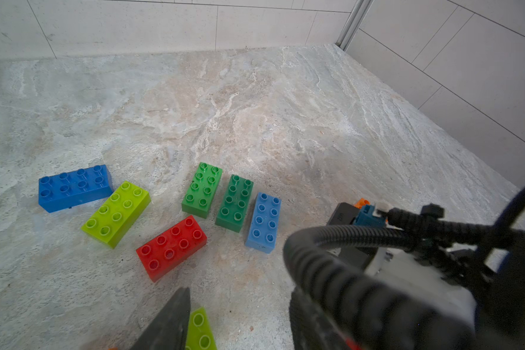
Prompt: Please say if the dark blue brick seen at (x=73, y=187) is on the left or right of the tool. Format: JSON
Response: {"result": "left"}

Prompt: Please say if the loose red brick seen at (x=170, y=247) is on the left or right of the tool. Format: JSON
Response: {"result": "left"}

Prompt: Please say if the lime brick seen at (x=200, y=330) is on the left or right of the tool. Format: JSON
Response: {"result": "left"}

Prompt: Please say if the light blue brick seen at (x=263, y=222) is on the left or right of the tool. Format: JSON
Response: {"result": "right"}

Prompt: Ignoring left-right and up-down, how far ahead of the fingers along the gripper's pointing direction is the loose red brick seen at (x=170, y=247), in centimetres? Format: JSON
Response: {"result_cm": 8.6}

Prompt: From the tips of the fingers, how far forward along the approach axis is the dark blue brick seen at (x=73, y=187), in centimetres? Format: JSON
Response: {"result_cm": 12.4}

